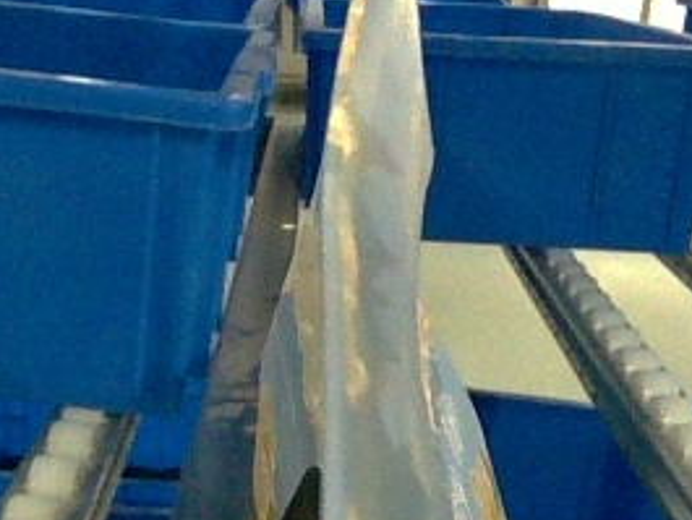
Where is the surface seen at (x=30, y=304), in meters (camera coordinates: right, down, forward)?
(-0.156, 0.022, 0.506)

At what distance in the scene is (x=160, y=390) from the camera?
53.3 centimetres

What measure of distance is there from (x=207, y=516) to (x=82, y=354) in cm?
13.4

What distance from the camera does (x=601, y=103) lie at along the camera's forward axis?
0.860 metres

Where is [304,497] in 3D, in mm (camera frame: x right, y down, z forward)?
(-4, 20, 88)

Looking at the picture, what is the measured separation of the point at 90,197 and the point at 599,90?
0.497m

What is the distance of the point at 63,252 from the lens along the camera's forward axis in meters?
0.496

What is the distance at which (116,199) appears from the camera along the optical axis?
0.488m

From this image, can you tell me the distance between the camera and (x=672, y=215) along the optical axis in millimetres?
912

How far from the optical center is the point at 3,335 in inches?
20.13

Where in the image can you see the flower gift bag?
[366, 129]

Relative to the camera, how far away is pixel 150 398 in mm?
534

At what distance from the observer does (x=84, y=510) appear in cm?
50.2

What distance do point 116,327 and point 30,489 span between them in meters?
0.088
